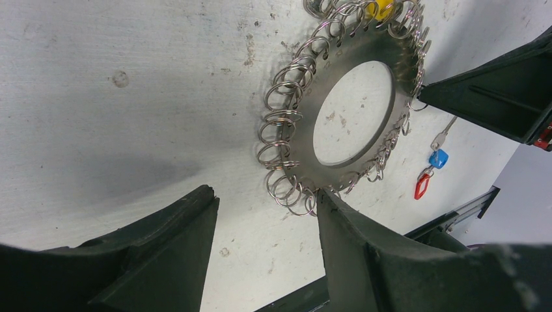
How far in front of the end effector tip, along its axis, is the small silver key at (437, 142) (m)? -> 0.149 m
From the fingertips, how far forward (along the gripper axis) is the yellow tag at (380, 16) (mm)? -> 99 mm
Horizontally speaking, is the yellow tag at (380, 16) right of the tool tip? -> yes
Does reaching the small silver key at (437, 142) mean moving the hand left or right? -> right
